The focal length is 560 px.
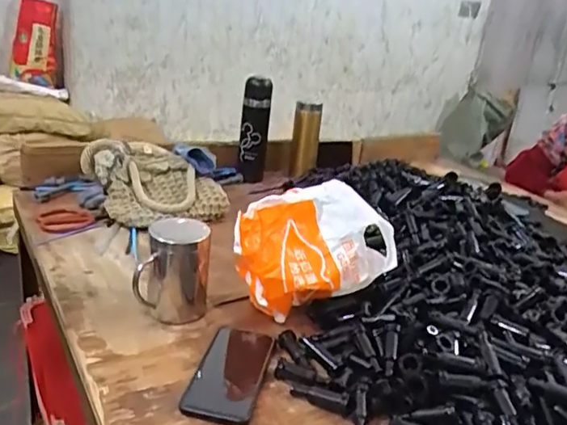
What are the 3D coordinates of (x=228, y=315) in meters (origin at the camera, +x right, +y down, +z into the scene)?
(-0.076, 0.141, 0.768)

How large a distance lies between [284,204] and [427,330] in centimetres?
22.8

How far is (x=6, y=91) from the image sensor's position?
7.793ft

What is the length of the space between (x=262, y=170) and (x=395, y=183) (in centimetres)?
31.6

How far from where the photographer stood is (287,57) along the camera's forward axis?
9.429 feet

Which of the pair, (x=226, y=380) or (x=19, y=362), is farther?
(x=19, y=362)

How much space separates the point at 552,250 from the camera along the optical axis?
1.025m

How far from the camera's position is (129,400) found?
580mm

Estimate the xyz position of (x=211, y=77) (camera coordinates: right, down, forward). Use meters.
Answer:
(-0.347, -0.652, 2.693)

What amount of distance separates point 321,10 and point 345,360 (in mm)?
2406

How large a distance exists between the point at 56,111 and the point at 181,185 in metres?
1.219

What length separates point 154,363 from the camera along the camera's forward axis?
0.636 meters

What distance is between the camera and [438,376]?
59.6 centimetres

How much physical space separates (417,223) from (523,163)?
0.787m

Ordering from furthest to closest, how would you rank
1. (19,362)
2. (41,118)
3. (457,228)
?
1. (41,118)
2. (19,362)
3. (457,228)

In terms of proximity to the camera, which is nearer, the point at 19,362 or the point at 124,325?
the point at 124,325

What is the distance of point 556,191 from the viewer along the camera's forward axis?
153.7cm

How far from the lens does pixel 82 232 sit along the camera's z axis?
37.01 inches

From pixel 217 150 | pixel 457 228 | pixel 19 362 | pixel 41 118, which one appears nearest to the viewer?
pixel 457 228

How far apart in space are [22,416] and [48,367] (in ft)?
1.650

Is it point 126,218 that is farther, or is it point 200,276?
point 126,218

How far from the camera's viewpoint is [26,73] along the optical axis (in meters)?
2.274

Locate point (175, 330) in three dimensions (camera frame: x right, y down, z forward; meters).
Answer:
(-0.137, 0.148, 0.704)
